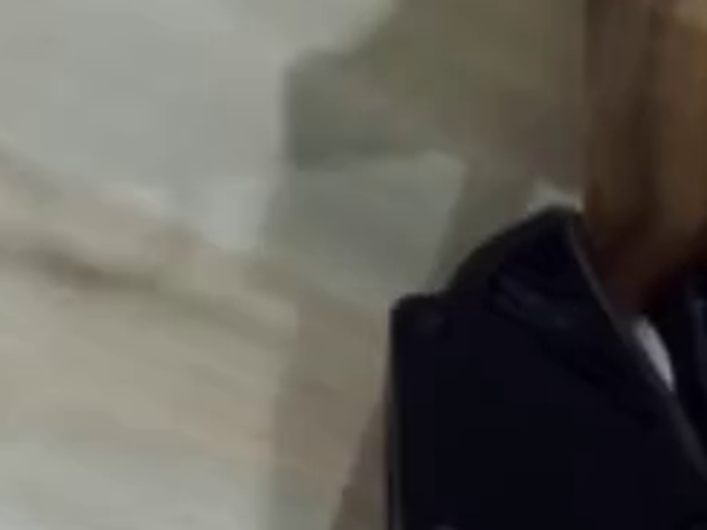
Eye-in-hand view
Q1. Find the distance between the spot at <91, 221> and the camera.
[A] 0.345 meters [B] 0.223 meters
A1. [B]

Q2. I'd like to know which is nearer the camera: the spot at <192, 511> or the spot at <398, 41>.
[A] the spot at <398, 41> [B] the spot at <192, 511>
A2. [A]

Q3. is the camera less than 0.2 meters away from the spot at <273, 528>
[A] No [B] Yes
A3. [A]

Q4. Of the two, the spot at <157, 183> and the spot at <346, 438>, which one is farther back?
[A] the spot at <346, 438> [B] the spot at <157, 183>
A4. [A]

